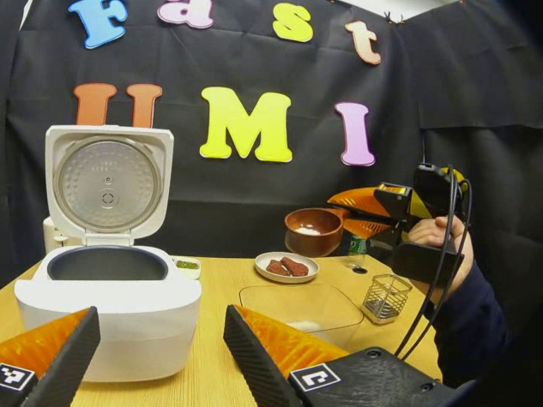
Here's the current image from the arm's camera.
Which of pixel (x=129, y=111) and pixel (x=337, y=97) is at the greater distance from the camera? pixel (x=337, y=97)
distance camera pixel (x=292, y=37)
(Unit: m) 0.932
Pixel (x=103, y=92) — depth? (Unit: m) 0.729
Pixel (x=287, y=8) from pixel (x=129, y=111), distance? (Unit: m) 0.855
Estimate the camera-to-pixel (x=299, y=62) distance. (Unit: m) 0.961
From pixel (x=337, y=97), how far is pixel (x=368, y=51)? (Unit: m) 0.352
